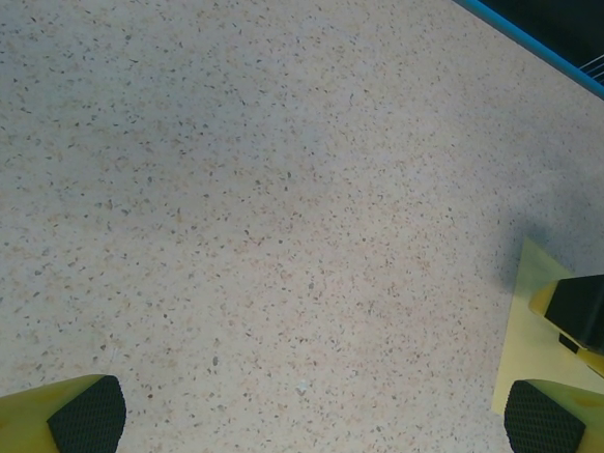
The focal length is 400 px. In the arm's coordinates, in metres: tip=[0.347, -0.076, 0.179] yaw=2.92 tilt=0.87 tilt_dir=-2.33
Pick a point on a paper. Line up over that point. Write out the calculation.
Paper: pixel (533, 352)
Where the gripper would land: (166, 365)
Offset right in the picture ≈ 0.355 m
Offset up in the picture ≈ 0.005 m
Picture right, in the arm's axes = (cos(yaw), sin(yaw)) = (cos(2.92), sin(2.92)) = (-0.976, 0.220)
Picture up, in the arm's axes = (-sin(yaw), cos(yaw)) = (-0.220, -0.976)
Move = offset right × picture right + offset up × picture up = 0.355 × (-0.976, 0.220) + 0.005 × (-0.220, -0.976) = (-0.348, 0.073) m
New position = tip + move = (0.347, -0.076) + (-0.348, 0.073) = (-0.001, -0.003) m
Distance to move = √((-0.348)² + 0.073²) = 0.356 m
Lined up before the move (within 0.02 m)? 0.356 ≥ 0.02, so no
